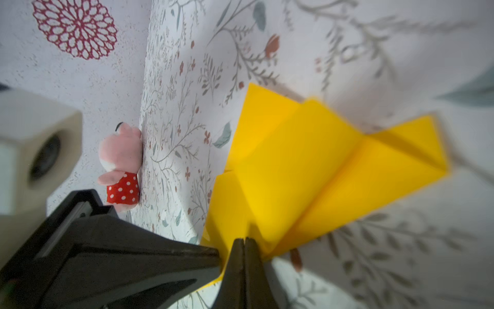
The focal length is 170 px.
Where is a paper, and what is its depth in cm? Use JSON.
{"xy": [287, 164], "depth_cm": 8.0}
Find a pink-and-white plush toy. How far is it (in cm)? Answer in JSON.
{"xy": [121, 148], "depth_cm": 39.2}
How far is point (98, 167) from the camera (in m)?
0.569
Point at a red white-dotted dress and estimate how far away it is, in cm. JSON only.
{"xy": [122, 192], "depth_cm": 39.4}
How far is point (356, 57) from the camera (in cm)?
6.2
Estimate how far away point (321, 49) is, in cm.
7.4
